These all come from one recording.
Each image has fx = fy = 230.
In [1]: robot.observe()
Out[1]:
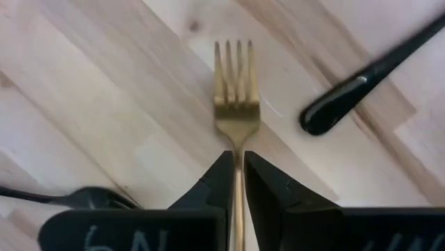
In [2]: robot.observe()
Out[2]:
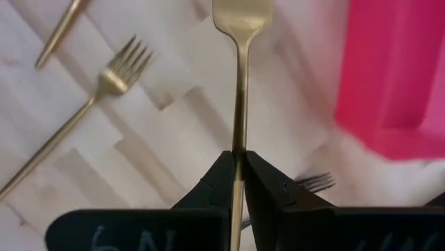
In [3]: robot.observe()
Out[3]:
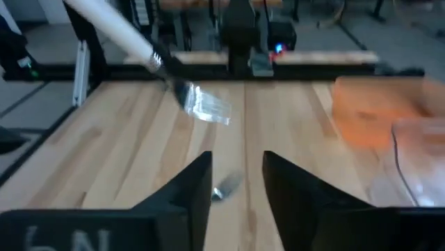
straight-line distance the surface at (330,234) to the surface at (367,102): 0.496 m.
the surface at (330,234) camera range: 0.056 m.
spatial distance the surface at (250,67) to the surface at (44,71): 0.568 m.
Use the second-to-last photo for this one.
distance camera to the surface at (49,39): 0.191 m.
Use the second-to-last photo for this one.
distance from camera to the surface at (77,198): 0.225 m.
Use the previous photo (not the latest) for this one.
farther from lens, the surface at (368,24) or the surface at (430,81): The surface at (430,81).
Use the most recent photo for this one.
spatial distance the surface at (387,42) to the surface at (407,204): 3.463 m.
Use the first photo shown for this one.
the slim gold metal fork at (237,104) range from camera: 0.118 m.
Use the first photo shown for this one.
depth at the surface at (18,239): 0.162 m.
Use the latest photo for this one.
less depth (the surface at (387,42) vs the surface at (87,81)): The surface at (87,81).
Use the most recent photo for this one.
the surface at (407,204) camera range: 0.297 m.
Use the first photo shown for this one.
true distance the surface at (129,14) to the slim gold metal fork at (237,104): 0.071 m.
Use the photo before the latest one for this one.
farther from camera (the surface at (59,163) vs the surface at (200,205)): The surface at (59,163).
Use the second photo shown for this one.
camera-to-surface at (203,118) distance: 0.221 m.
